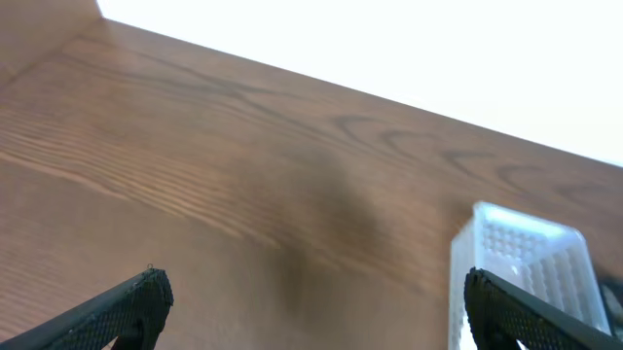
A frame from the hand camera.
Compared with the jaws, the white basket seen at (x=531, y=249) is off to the right.
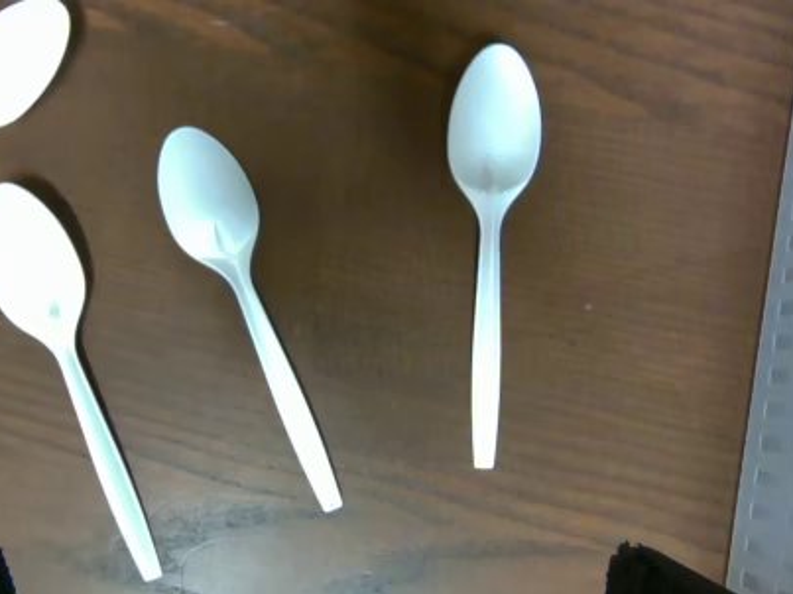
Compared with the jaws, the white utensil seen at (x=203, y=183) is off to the left.
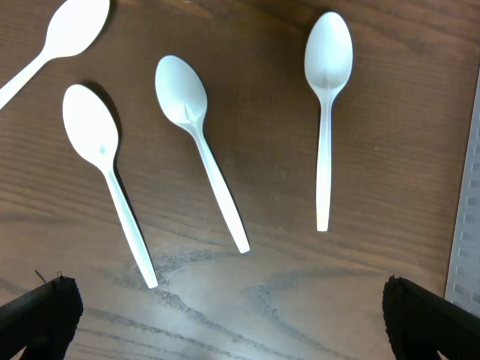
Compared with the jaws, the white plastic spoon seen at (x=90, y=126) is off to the left.
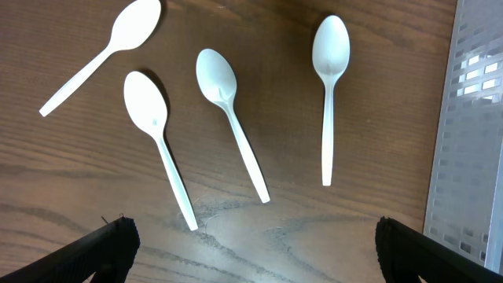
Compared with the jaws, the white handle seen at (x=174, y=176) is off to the left.
